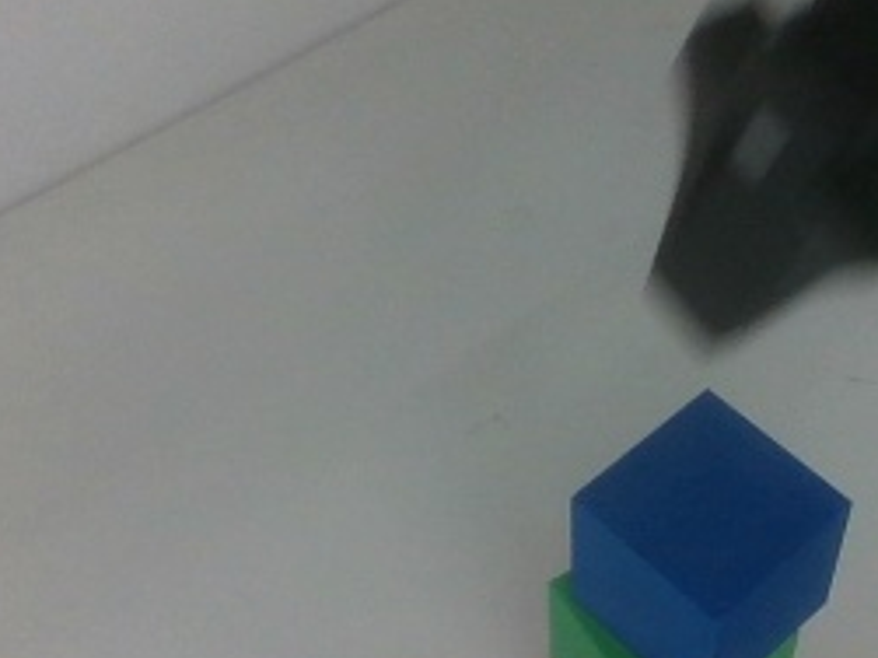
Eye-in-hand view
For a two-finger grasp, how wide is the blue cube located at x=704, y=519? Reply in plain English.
The real width of the blue cube located at x=704, y=519 is roughly 6.7 cm.
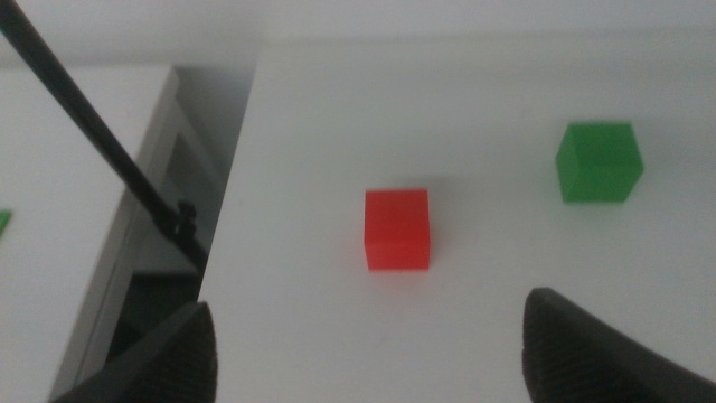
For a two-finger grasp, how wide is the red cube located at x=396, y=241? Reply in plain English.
The real width of the red cube located at x=396, y=241 is roughly 4.8 cm.
